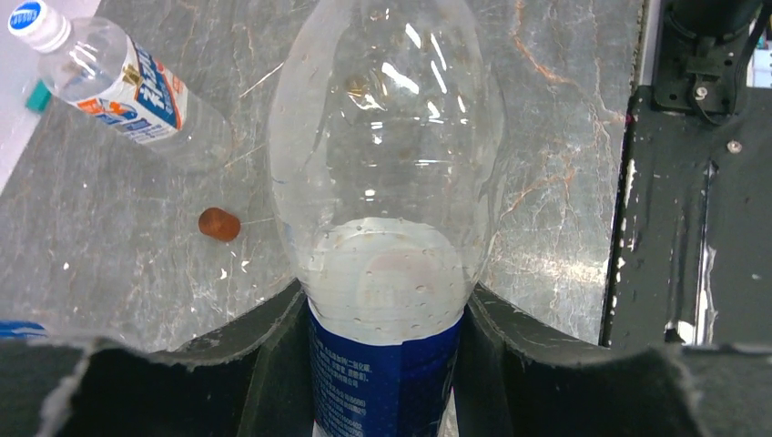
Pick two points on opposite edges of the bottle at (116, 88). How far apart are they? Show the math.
Real size ≈ 6.8 cm
Edge pixels: (99, 119), (141, 47)
Size in pixels = sqrt((141 - 99)^2 + (119 - 47)^2) = 83 px
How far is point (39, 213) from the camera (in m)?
0.471
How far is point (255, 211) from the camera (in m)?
0.410
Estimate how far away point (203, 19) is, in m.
0.509
